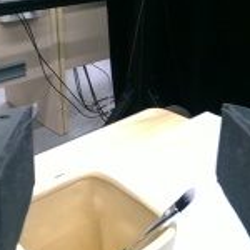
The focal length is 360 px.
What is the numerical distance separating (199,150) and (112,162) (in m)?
0.113

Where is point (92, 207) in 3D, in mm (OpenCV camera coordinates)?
(-22, 56, 246)

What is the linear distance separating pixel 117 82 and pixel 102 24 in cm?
34.0

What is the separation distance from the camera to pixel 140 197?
0.214m

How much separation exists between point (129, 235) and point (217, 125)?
33.3 centimetres

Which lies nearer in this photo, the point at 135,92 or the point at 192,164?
the point at 192,164

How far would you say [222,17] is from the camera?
1.360 metres

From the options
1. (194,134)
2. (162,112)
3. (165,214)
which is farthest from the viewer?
(162,112)

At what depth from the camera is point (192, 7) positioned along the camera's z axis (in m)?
1.430

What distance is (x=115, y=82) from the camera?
154.4 cm

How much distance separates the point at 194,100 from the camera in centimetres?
159.4

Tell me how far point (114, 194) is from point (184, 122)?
35.9cm

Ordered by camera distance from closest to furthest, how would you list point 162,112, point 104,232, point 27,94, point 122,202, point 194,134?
point 122,202 < point 104,232 < point 194,134 < point 162,112 < point 27,94

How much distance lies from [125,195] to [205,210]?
0.171m

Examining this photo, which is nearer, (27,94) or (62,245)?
(62,245)

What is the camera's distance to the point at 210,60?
1.464 metres

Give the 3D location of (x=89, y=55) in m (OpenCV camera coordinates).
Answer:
(-0.175, -0.333, 1.720)

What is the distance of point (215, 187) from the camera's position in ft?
1.323

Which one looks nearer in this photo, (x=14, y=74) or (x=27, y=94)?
(x=14, y=74)

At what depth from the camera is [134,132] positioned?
0.545m

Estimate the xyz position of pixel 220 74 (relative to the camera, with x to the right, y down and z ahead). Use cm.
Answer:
(37.1, -20.0, 144.9)

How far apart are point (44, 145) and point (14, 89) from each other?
495mm

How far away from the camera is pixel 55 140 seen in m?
1.748
